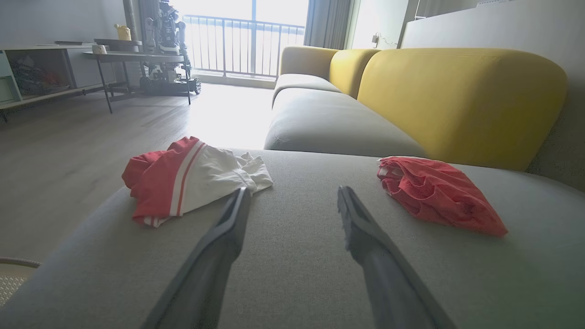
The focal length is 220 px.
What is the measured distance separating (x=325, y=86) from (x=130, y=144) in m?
1.489

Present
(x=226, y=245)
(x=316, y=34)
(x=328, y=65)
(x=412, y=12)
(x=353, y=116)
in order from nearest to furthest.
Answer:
(x=226, y=245)
(x=353, y=116)
(x=412, y=12)
(x=328, y=65)
(x=316, y=34)

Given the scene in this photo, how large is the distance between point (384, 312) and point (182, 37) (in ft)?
10.620

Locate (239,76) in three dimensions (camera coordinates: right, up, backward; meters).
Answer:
(-0.919, 1.681, -3.811)

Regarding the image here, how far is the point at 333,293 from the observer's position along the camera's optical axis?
0.235 meters

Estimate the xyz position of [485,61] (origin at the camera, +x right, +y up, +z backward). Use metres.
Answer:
(0.580, 0.343, -0.649)

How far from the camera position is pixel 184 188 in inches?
13.16

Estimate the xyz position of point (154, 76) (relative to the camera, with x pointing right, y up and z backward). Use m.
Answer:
(-1.685, 1.192, -2.661)

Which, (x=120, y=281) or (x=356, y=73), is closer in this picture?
(x=120, y=281)

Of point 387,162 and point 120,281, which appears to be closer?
point 120,281

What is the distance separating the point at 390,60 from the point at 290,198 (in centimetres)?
122.8

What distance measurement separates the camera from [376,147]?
0.757 m

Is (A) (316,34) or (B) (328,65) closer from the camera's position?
(B) (328,65)

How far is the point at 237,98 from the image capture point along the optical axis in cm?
286.6

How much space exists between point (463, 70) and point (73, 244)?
1040mm

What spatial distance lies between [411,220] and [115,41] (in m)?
3.173

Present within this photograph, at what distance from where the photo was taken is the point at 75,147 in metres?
1.284

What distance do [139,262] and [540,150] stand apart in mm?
1121

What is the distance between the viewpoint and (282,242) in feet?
0.925

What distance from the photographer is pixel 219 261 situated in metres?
0.071

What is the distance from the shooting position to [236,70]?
3.791 metres

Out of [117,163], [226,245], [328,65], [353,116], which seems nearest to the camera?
[226,245]

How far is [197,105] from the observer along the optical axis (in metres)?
2.367
